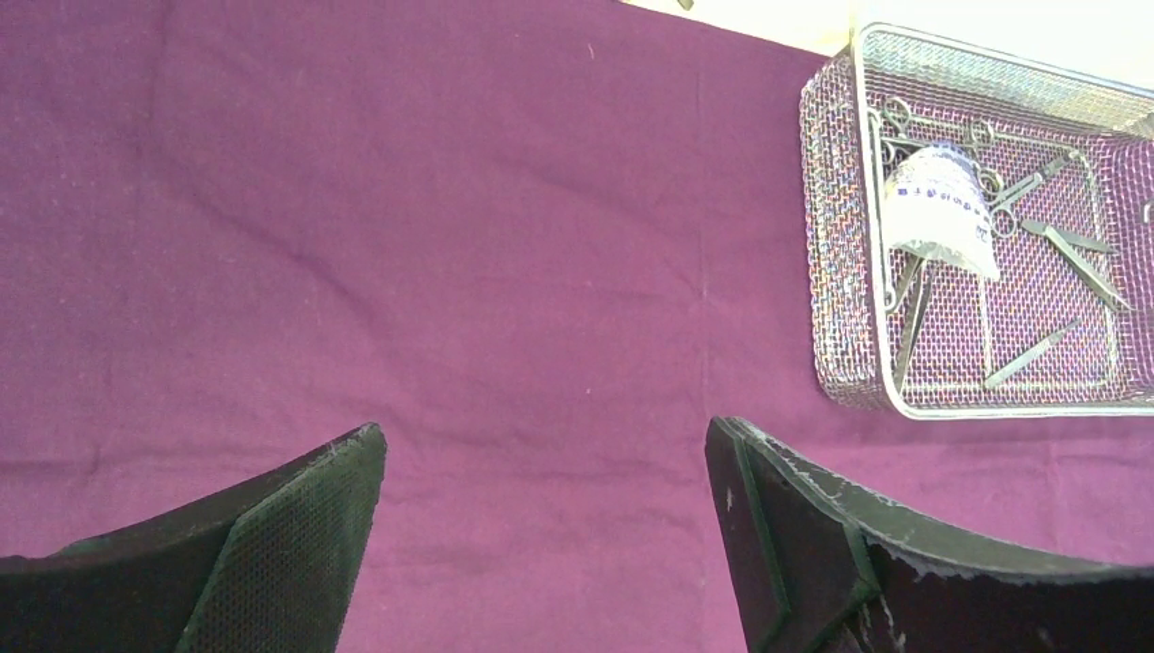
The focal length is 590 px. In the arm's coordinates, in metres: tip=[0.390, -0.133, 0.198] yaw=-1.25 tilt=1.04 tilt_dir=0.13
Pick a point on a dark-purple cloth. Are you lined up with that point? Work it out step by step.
Dark-purple cloth: at (422, 216)
Going straight down, the gripper lands at: (464, 429)
Gap right in the image ≈ -0.029 m
Gap up in the image ≈ 0.116 m
Image right, in the arm's axes = (cos(yaw), sin(yaw)) = (cos(-1.25), sin(-1.25)) = (0.315, -0.949)
Image up, in the arm's axes = (-sin(yaw), cos(yaw)) = (0.949, 0.315)
Move = gap right × image right + gap up × image up = -0.029 × (0.315, -0.949) + 0.116 × (0.949, 0.315) = (0.101, 0.064) m
New position = tip + move = (0.390, -0.133) + (0.101, 0.064) = (0.491, -0.069) m
Distance to move = √(0.101² + 0.064²) = 0.120 m
Lined up (within 0.02 m)? 0.120 ≥ 0.02, so no
